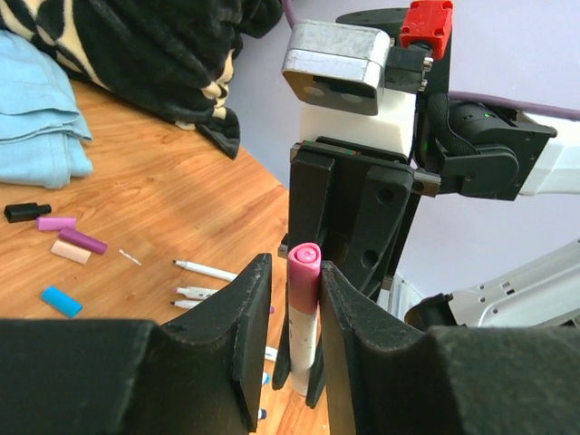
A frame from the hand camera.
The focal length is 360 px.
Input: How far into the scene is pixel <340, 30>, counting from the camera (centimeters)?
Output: roughly 14.1 cm
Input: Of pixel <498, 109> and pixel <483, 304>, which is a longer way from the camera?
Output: pixel <483, 304>
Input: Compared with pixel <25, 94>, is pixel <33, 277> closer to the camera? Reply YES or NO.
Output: YES
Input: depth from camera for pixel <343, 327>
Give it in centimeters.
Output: roughly 7.6 cm
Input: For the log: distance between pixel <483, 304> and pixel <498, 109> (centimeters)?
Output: roughly 22.6 cm
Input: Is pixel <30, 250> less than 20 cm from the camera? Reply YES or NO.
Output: NO
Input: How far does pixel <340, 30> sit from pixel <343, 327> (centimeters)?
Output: roughly 11.9 cm
